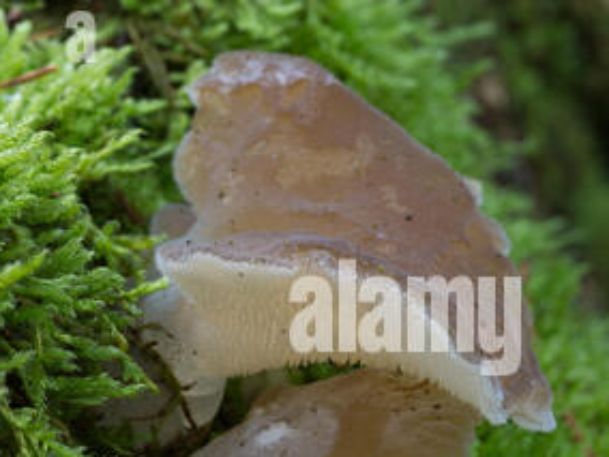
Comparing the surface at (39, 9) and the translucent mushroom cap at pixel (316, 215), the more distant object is the surface at (39, 9).
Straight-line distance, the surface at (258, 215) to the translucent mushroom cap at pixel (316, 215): 8 mm.
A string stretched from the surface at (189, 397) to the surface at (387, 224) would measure 34 mm.
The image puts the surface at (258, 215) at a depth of 170 mm.
